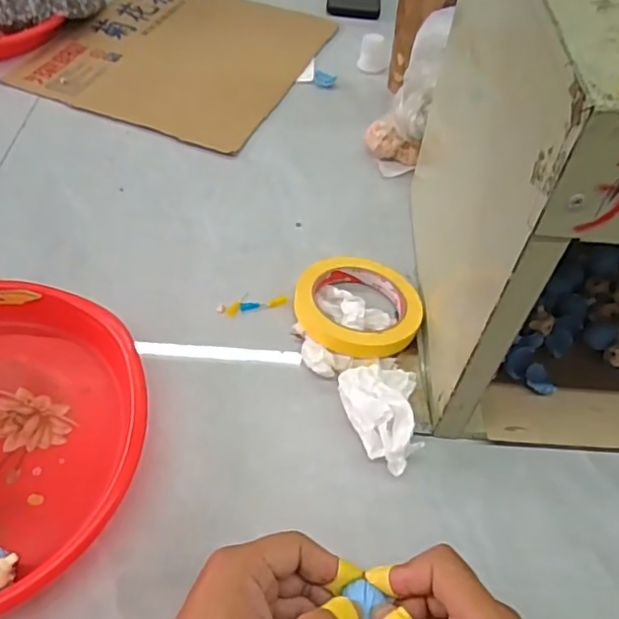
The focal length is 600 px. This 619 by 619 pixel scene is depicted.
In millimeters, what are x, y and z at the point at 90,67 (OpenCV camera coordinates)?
(-266, -294, 731)

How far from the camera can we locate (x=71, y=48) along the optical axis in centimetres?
75.5

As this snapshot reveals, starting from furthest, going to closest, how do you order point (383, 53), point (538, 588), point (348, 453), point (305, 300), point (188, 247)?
1. point (383, 53)
2. point (188, 247)
3. point (305, 300)
4. point (348, 453)
5. point (538, 588)

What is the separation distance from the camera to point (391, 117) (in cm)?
63.7

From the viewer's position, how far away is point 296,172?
637 mm

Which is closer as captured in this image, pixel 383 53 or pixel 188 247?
pixel 188 247

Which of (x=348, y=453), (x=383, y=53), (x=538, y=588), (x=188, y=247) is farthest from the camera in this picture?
(x=383, y=53)

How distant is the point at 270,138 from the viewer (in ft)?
2.19

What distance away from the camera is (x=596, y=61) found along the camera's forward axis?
0.26 m

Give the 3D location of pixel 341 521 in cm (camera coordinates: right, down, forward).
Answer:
(2.2, 14.5, 41.2)

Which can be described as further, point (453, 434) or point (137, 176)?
point (137, 176)

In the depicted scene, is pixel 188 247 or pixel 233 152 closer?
pixel 188 247

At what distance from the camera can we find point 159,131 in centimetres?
66.2

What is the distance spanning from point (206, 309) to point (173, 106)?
0.30 meters

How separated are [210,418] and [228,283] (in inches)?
5.37

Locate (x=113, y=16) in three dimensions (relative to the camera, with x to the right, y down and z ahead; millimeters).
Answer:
(-263, -394, 809)

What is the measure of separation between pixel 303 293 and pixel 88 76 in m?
0.43

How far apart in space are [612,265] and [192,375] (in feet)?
1.22

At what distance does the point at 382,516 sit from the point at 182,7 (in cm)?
74.8

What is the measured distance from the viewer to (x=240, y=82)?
73.7 cm

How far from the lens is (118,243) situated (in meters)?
0.56

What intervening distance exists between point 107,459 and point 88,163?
13.36 inches

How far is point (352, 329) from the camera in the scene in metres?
0.49
